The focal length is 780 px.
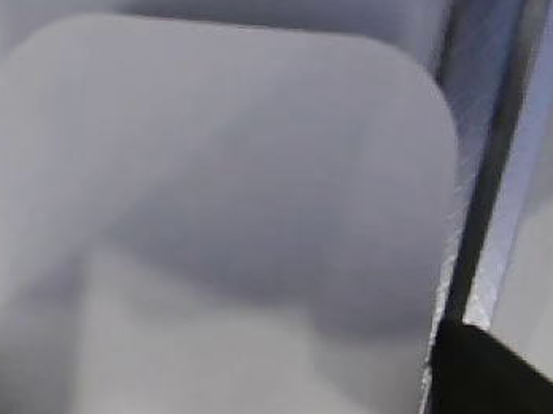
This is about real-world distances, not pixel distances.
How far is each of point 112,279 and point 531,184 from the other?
0.263ft

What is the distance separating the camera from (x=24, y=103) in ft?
0.329

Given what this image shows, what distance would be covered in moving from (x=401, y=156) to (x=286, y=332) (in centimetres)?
2.8

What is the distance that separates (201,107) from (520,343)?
0.088m

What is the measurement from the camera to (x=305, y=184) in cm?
10.3

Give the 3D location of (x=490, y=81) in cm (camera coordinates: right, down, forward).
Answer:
(3.5, -2.0, 13.1)

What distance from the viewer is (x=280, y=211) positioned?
4.08 inches

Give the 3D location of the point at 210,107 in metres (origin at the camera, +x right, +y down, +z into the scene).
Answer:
(-0.009, -0.013, 0.101)

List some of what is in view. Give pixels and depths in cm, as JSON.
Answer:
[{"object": "eraser", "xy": [213, 335], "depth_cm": 10.6}]

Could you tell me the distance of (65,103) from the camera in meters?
0.100

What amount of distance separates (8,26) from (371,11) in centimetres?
5.9

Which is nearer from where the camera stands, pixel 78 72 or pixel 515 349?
pixel 78 72

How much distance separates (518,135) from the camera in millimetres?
134

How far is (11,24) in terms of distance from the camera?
124mm

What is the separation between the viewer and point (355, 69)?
10.2 centimetres

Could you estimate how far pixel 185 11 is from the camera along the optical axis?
125 mm

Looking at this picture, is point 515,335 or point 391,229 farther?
point 515,335
